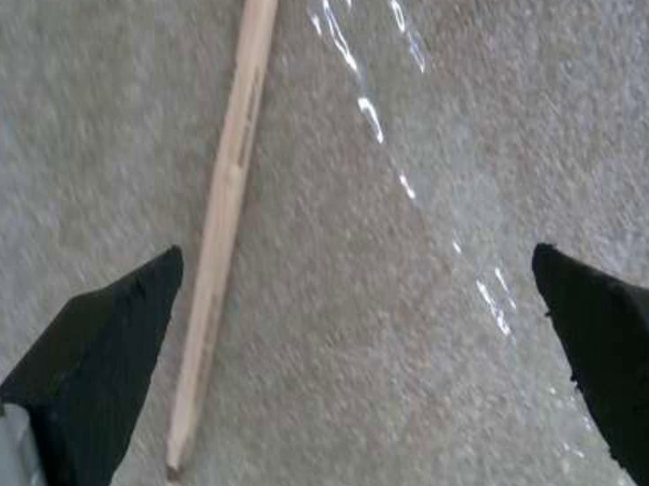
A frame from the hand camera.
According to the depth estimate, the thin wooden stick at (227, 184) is 206 mm from the camera.
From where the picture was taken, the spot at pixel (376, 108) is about 225 mm away.
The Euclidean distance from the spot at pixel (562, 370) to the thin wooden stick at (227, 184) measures 199 mm.
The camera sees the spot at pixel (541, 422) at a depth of 244 mm.
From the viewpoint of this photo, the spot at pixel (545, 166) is 235 mm away.
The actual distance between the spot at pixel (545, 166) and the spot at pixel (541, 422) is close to 109 mm.
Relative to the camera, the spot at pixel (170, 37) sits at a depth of 212 mm.
